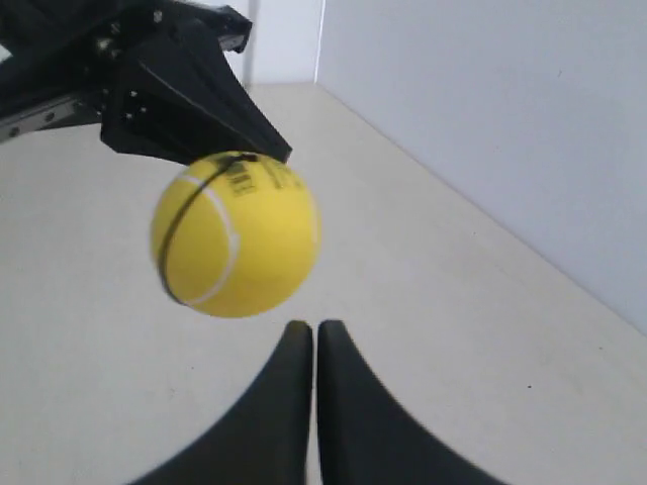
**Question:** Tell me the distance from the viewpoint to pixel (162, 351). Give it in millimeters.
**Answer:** 361 mm

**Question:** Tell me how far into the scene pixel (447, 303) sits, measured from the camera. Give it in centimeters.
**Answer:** 44.6 cm

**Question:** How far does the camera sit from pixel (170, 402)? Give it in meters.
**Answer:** 0.325 m

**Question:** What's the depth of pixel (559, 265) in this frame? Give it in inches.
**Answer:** 20.4 in

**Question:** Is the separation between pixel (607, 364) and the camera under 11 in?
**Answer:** no

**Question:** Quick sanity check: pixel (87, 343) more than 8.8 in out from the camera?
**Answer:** yes

